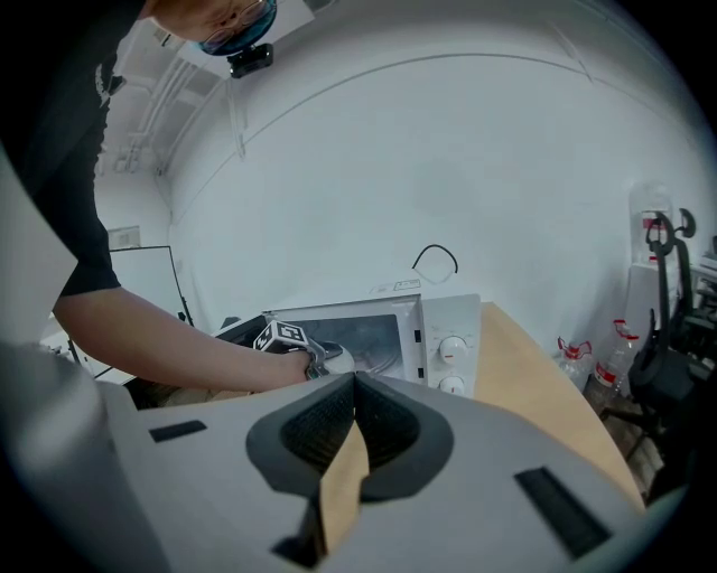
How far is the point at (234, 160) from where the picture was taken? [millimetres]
910 millimetres
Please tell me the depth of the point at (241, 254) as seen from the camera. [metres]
1.072 metres
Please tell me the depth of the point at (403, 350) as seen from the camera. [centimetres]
27.4 centimetres
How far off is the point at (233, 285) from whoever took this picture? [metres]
1.192 metres
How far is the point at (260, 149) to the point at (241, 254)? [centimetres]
73.8 centimetres
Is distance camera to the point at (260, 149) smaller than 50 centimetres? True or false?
false
